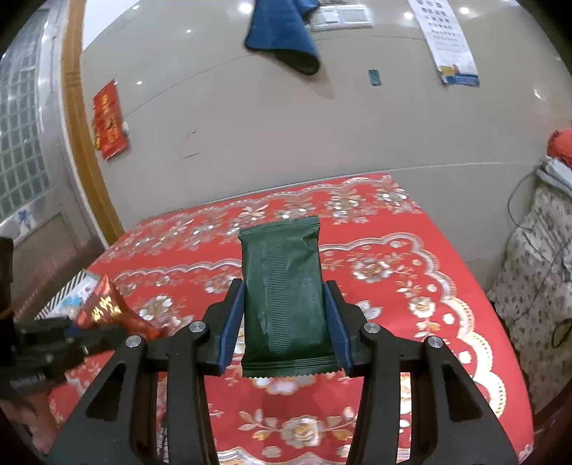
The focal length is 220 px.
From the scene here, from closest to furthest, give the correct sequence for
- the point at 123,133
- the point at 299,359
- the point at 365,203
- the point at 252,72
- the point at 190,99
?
the point at 299,359
the point at 365,203
the point at 252,72
the point at 190,99
the point at 123,133

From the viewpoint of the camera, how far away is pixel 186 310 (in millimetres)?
253

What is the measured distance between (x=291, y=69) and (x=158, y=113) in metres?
0.422

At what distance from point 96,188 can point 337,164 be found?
2.948 ft

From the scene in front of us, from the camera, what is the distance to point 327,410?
0.397 ft

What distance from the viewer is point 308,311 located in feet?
0.358

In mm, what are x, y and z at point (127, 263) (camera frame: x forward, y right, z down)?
(414, -360, 69)

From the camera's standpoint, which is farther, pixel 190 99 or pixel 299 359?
pixel 190 99

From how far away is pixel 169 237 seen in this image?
0.480 m

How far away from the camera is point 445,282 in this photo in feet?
0.613

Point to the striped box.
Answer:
(72, 290)

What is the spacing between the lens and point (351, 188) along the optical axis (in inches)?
18.83

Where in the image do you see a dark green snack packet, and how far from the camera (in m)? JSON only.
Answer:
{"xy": [284, 297], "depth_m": 0.113}

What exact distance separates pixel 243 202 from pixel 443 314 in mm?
498

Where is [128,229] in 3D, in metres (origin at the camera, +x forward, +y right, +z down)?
(0.769, -0.656, -0.017)

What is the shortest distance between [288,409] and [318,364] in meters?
0.075

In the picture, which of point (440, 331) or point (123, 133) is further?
point (123, 133)

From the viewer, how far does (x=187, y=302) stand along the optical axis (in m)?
0.268

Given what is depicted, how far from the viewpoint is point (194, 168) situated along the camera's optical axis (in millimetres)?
615
